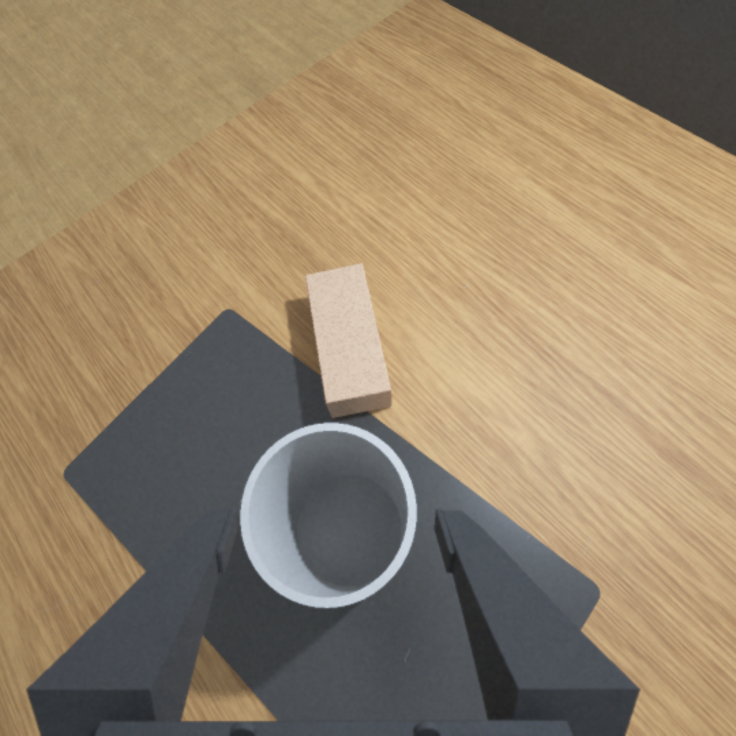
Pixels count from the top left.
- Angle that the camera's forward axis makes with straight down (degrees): 24 degrees
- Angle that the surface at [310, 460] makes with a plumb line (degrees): 1 degree
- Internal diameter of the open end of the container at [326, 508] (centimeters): 9 cm
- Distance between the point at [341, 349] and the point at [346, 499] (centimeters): 13 cm
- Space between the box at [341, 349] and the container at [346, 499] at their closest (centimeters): 5 cm
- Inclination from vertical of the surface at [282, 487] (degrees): 1 degree
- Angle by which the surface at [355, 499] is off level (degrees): 0 degrees
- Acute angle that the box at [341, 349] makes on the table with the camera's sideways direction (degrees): 79 degrees
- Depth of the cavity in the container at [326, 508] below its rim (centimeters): 13 cm
